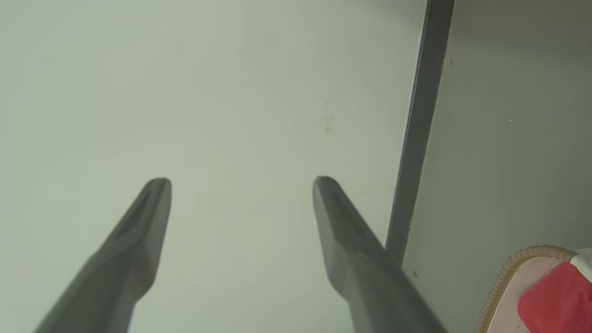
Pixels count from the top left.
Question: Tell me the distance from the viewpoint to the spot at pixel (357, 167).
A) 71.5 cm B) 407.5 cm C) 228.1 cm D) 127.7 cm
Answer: A

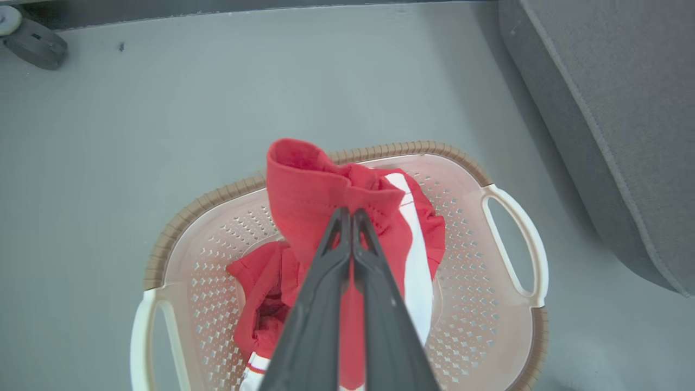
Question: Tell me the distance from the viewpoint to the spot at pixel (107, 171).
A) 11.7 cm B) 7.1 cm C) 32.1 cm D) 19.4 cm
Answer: C

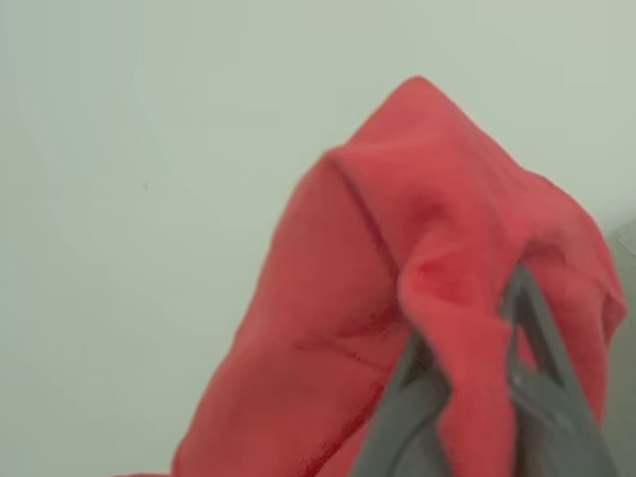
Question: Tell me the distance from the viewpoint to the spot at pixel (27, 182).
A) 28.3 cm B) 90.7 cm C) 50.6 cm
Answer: C

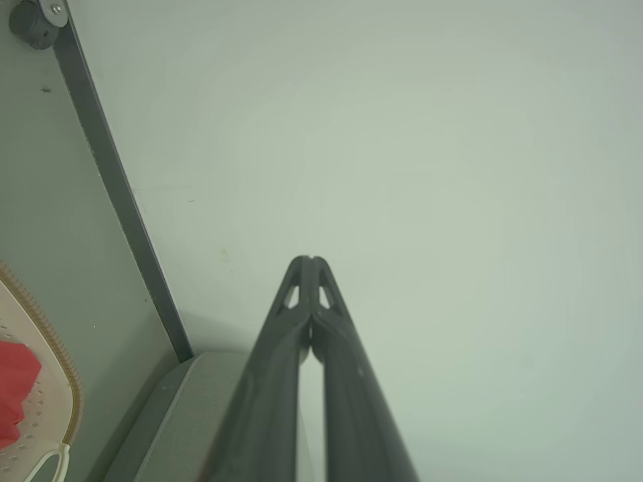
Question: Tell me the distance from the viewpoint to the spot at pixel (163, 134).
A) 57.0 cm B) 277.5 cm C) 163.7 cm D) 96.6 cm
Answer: A

